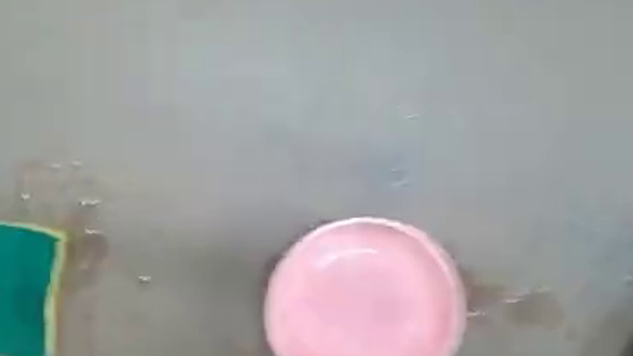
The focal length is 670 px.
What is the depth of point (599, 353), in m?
0.520
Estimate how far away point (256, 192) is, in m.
0.509
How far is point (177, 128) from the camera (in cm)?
50.3
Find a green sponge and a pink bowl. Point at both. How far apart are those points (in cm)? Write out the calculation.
Green sponge: pixel (16, 256), depth ≈ 49.8 cm
Pink bowl: pixel (367, 296), depth ≈ 50.6 cm
Gap in the image plane ≈ 26.4 cm
Depth gap = 50.6 − 49.8 = 0.8 cm
Distance = √(gap in the image plane² + depth gap²) = √(26.4² + 0.8²) = 26.4 cm
